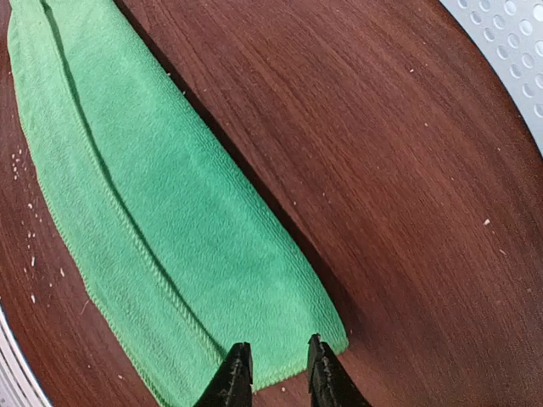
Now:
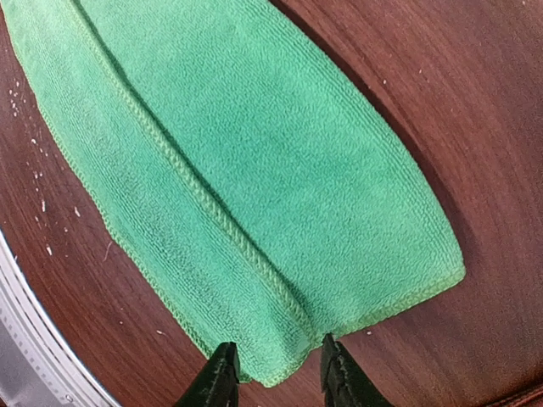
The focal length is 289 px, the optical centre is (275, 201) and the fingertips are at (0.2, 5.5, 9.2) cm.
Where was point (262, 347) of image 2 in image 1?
[196, 391]
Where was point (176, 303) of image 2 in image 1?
[135, 354]
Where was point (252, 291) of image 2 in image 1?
[191, 348]
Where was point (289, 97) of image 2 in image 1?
[222, 214]
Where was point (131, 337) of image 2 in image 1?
[96, 380]
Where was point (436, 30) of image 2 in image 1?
[341, 160]
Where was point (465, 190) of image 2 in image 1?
[356, 283]
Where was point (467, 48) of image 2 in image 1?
[366, 172]
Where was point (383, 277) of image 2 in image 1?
[286, 345]
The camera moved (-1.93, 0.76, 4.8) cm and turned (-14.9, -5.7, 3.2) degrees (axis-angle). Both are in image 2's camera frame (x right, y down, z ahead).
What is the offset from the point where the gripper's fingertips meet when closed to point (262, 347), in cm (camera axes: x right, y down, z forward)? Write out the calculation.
Same point in image 1: (196, 391)
Lens distortion: too large to triangulate
Depth: about 12.4 cm
Right of the camera: about -0.6 cm
Down from the camera: about 6.9 cm
From the fingertips = (right, down, depth) - fingertips = (-0.6, 6.9, 12.4) - (0.2, 5.5, 9.2) = (-0.8, 1.4, 3.2) cm
Between the fingers? no
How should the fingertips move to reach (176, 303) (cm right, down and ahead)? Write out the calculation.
Same point in image 1: (135, 354)
Lens distortion: too large to triangulate
Depth: about 13.6 cm
Right of the camera: about -5.1 cm
Down from the camera: about 5.3 cm
From the fingertips = (right, down, depth) - fingertips = (-5.1, 5.3, 13.6) - (0.2, 5.5, 9.2) = (-5.3, -0.2, 4.4) cm
Between the fingers? no
